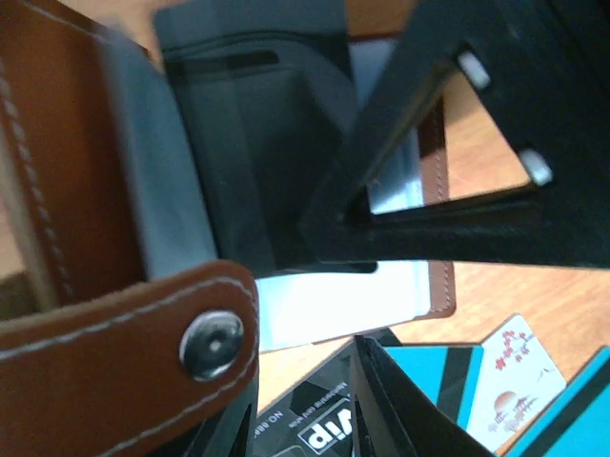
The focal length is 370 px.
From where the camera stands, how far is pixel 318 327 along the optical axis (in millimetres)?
125

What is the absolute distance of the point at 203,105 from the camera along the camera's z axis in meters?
0.115

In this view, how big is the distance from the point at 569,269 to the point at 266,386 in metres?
0.139

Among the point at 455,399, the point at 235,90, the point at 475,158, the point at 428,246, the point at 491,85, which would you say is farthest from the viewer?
the point at 455,399

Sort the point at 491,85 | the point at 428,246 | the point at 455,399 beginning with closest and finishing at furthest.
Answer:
the point at 491,85 → the point at 428,246 → the point at 455,399

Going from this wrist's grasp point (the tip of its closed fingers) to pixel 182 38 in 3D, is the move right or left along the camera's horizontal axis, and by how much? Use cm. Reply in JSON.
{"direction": "left", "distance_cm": 3.7}

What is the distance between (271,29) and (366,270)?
8.2cm

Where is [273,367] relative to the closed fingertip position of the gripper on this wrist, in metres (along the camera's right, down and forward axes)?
(-0.012, 0.021, 0.049)

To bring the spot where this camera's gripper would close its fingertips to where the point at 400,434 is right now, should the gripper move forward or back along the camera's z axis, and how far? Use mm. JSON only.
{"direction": "back", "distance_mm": 39}

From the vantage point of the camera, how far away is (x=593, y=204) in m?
0.062

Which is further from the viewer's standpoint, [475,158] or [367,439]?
[475,158]

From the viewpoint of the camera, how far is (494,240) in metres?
0.077

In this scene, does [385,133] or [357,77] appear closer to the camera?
[385,133]

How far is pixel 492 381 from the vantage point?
16.7 cm

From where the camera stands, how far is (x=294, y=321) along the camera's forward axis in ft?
0.404

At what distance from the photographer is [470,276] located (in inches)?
6.00

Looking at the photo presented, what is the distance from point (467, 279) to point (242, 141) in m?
0.105

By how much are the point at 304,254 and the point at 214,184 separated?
0.037m

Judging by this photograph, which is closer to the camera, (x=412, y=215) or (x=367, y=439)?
(x=367, y=439)

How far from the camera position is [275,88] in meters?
0.118

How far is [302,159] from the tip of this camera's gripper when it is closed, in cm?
6.1

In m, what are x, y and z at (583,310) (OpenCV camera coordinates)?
(0.129, 0.039, 0.169)

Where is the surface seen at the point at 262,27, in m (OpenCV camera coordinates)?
(-0.012, -0.062, 0.115)

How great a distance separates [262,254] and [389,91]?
6.7cm

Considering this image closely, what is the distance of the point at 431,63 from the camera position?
70 millimetres

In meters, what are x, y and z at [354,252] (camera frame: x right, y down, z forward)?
(0.015, 0.008, 0.104)

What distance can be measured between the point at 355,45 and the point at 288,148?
0.130 feet
